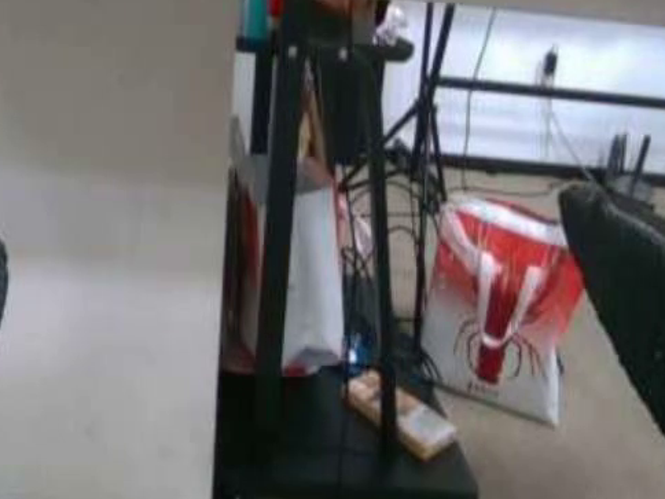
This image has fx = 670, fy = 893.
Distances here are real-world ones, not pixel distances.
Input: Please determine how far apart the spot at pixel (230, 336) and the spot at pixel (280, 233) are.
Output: 28.0 cm
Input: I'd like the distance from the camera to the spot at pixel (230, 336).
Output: 121.6 cm
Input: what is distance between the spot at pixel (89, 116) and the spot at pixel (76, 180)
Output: 6.6 cm
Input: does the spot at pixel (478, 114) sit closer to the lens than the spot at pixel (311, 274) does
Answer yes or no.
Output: no
